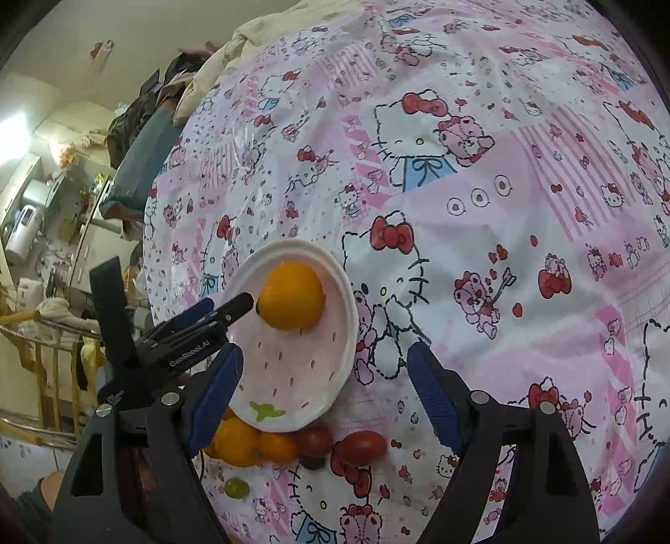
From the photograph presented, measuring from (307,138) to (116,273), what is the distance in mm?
271

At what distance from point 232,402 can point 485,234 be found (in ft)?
0.946

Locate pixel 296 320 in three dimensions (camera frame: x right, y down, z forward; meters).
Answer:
(-0.025, 0.037, 0.226)

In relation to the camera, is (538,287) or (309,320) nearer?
(538,287)

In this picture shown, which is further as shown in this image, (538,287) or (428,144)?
(428,144)

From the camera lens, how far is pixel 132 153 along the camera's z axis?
463 millimetres

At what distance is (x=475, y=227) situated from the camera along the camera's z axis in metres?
0.166

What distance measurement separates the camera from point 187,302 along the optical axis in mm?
368

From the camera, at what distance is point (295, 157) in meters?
0.308

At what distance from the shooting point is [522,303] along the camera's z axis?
0.143 meters

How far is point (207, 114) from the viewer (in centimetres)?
49.7

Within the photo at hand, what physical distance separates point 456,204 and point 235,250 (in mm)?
278

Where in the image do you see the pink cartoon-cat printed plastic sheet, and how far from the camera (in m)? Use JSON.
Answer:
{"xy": [524, 209], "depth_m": 0.143}

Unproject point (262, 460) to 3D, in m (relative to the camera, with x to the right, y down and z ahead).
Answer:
(-0.068, 0.199, 0.225)

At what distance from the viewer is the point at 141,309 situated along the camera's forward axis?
1.660m

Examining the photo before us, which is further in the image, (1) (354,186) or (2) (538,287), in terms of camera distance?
(1) (354,186)

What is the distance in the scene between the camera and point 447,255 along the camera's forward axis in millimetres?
174

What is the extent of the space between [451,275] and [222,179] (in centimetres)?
42.5
